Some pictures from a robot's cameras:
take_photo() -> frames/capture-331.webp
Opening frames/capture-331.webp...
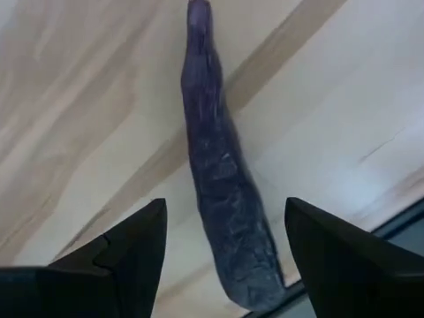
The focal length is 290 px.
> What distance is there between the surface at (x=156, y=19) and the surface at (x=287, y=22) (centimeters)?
approx 5.9 centimetres
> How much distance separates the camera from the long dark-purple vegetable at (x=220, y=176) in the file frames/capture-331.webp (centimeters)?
13.2 centimetres.
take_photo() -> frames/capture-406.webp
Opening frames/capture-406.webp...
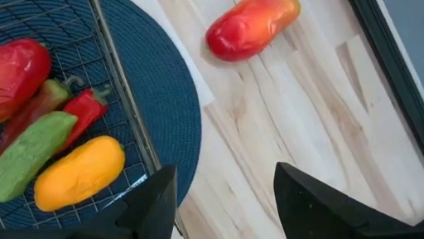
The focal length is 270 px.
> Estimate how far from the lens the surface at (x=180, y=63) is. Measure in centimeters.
About 34.7 centimetres from the camera.
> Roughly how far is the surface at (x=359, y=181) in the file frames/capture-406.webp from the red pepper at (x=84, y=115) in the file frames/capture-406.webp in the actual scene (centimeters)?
It comes to 38.4 centimetres.
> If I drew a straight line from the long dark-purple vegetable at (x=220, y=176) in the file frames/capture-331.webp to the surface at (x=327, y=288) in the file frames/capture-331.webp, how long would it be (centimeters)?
It's about 6.6 centimetres.
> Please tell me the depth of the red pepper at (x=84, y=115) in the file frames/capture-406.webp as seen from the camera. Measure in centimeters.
Close to 29.6 centimetres.
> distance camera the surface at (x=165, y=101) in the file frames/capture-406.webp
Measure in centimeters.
The camera is 34.6 centimetres from the surface at (x=165, y=101) in the file frames/capture-406.webp.
